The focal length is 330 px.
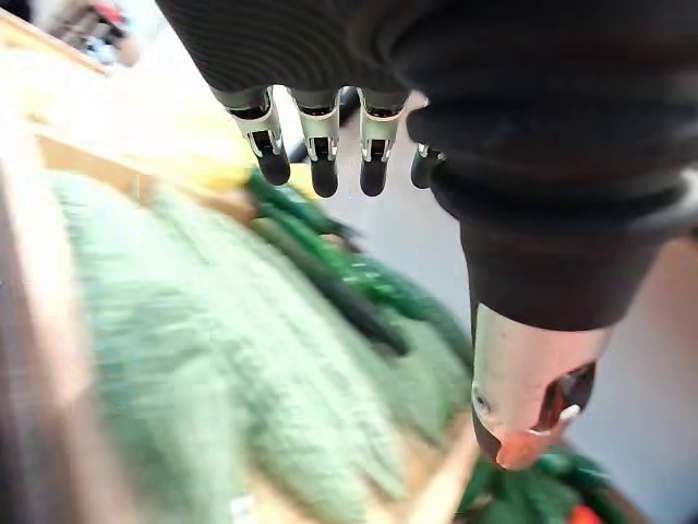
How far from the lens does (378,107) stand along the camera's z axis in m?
0.132

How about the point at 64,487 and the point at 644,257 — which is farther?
the point at 64,487

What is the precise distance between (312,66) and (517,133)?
0.165ft

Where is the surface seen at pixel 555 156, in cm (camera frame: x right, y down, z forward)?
(3.0, -1.7, 5.0)

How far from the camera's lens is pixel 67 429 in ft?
0.362

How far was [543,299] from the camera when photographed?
6.9 centimetres

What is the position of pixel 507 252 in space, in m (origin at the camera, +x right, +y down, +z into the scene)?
(0.030, -0.004, 0.066)

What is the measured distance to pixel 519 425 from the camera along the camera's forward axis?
100 mm

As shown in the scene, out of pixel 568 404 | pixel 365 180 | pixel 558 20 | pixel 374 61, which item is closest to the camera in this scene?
pixel 558 20

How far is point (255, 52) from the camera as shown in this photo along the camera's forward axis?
0.244 ft

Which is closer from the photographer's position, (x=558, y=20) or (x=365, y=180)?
(x=558, y=20)

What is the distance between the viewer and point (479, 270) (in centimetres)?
7.5

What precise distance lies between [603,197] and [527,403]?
64 millimetres

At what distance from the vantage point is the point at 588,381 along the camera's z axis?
0.288ft

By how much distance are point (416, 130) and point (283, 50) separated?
1.41 inches

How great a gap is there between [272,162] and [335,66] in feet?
0.292

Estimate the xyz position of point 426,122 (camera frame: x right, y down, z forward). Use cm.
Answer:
(1.3, -2.7, 6.1)

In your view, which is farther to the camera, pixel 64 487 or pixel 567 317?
pixel 64 487

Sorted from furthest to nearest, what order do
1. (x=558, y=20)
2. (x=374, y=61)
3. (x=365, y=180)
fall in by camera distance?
(x=365, y=180) → (x=374, y=61) → (x=558, y=20)

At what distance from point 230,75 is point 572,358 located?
109 millimetres

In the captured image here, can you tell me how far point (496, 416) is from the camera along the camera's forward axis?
104 millimetres

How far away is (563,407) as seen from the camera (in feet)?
0.304

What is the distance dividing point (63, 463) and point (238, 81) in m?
0.129
